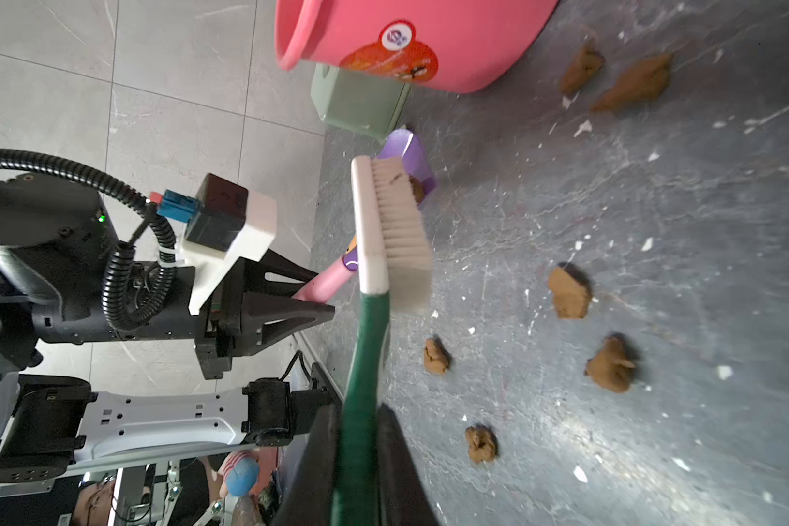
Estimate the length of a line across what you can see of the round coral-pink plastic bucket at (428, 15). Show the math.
True size ≈ 23.4 cm
Edge pixels: (275, 19), (547, 19)
Size in pixels = 547 - 275 = 272 px
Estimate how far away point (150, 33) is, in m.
0.663
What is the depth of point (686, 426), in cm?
15.8
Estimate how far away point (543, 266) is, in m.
0.233
